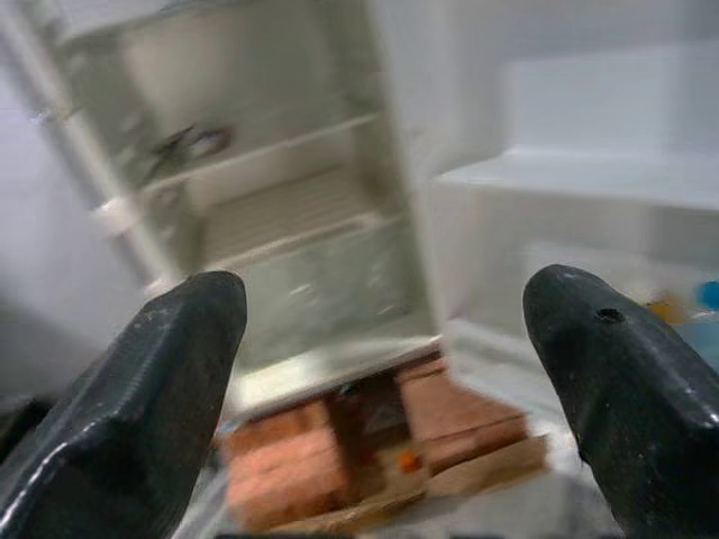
Please tell me whether pixel (574, 283) or pixel (472, 453) is farther from the camera. Answer in a sentence.
That would be pixel (472, 453).
Camera distance of pixel (227, 76)? Round it. Tell me briefly.
Roughly 88 cm from the viewpoint.
Between pixel (340, 450) and pixel (156, 390), which is nearer the lens? Tell me briefly.
Pixel (156, 390), it seems.
